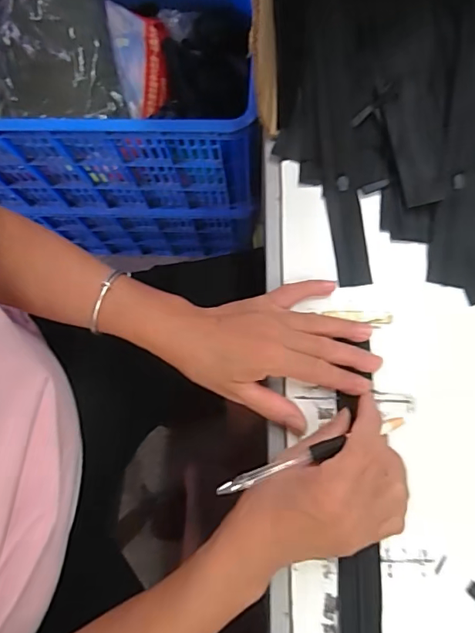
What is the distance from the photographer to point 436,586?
37.8 centimetres

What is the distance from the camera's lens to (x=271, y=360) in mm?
380

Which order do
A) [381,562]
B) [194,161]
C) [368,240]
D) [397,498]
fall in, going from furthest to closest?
[194,161], [368,240], [381,562], [397,498]

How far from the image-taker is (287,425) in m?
0.394

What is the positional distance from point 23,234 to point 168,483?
80.0 cm

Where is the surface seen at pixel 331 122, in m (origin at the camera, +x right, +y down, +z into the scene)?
(0.090, -0.188, 0.436)

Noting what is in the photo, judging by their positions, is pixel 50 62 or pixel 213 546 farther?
pixel 50 62

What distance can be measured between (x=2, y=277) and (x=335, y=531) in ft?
1.079

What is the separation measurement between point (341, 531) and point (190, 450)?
803 millimetres

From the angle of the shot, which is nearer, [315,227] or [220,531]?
[220,531]

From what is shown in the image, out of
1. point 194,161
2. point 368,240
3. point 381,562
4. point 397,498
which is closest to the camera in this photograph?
point 397,498

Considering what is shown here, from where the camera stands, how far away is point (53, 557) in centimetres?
40.7

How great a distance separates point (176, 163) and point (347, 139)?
0.370 m

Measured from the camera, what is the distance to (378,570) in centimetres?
38.5

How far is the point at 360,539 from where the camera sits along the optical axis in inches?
13.93

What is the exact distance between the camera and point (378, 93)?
1.369ft

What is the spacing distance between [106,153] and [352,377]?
0.540m

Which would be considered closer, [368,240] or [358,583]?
[358,583]

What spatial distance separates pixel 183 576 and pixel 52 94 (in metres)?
0.738

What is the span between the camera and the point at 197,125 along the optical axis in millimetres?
615

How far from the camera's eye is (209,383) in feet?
1.313

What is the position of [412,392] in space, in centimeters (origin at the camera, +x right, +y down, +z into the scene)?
(14.4, 6.0, 40.3)

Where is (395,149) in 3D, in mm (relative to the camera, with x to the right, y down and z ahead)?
(144, -154, 417)
